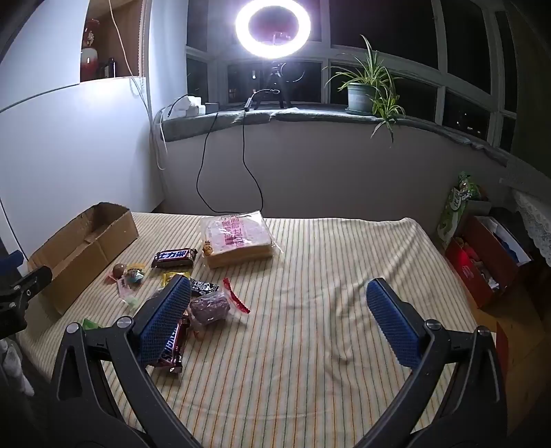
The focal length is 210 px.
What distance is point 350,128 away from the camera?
596 mm

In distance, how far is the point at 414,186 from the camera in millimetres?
667

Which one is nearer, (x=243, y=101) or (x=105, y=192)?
(x=105, y=192)

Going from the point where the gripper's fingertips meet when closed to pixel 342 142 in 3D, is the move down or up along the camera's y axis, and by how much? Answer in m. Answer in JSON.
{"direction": "up", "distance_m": 0.276}

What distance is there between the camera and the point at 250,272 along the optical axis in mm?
308

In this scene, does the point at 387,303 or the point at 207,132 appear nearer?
the point at 387,303

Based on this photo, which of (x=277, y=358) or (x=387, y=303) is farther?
(x=277, y=358)

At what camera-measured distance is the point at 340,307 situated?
0.803 ft

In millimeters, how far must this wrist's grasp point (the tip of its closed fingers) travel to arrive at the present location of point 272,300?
152

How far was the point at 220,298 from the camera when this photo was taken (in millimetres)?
234

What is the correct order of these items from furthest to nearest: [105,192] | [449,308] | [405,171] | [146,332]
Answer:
[405,171], [105,192], [449,308], [146,332]

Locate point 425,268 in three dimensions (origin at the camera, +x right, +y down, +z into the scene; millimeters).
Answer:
(244, 84, 281)

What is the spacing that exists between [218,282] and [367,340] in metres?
0.22

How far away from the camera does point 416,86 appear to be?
1.03 meters

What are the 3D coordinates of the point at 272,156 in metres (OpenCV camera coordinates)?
(-0.014, -0.199, 0.671)

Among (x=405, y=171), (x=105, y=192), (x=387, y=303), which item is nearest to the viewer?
(x=387, y=303)

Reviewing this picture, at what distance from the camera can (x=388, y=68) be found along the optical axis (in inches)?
38.95

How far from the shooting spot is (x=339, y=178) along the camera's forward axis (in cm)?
68.9

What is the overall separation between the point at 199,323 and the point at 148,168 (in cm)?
68.6

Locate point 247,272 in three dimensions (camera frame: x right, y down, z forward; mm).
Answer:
(-44, 82, 309)

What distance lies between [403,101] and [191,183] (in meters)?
1.43

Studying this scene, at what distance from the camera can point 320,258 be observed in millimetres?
328

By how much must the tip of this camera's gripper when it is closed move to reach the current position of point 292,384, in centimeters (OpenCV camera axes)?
(1.5, 13.0, 3.5)

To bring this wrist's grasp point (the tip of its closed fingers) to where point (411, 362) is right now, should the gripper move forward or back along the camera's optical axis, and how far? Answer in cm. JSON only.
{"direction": "back", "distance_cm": 7.7}

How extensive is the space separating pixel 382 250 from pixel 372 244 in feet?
0.07

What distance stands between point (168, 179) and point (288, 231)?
0.59m
